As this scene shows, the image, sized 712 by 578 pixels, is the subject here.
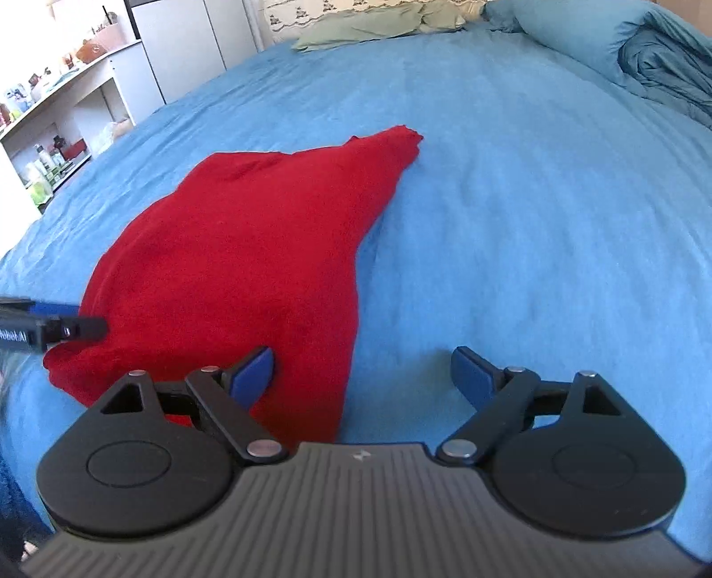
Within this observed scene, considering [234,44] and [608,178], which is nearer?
[608,178]

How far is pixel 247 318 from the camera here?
14.0 centimetres

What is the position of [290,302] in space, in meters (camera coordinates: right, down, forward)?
(-0.032, 0.009, 0.142)

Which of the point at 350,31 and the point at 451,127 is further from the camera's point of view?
the point at 350,31

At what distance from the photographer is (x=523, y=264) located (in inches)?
7.26

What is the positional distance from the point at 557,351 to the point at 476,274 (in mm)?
68

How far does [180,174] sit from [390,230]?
0.354 m

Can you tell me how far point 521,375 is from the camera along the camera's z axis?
8.8 cm

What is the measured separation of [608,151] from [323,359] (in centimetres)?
37.0

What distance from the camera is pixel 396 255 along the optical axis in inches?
8.17

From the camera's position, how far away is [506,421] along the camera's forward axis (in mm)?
65

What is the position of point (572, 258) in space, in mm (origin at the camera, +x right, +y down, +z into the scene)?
(132, -14, 178)

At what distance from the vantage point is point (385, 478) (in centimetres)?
5.1

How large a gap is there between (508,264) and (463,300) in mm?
41

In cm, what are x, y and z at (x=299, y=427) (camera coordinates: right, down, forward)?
(-2.5, 5.8, 12.1)

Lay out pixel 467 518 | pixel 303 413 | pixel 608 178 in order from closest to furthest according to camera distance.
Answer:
pixel 467 518 → pixel 303 413 → pixel 608 178

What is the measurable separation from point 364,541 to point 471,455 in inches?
1.09

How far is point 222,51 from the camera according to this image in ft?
4.057

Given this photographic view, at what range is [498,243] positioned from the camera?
201mm

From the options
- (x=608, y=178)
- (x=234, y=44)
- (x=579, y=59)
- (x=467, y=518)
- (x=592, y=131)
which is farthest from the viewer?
(x=234, y=44)

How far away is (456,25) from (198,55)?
1.113m

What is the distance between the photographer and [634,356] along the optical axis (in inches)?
4.86

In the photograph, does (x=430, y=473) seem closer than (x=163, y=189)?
Yes
